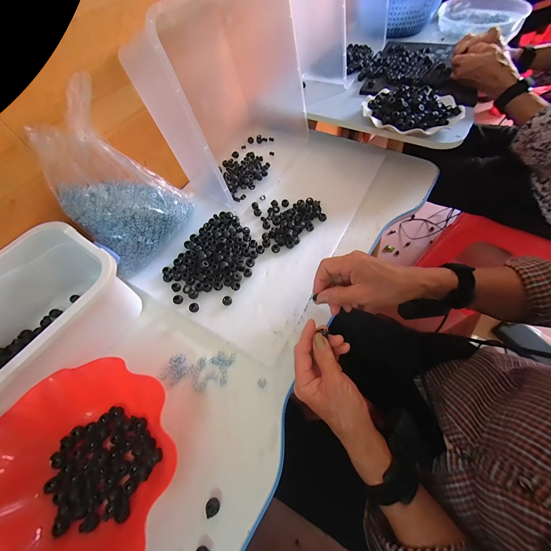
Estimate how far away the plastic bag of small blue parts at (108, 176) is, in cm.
39.2
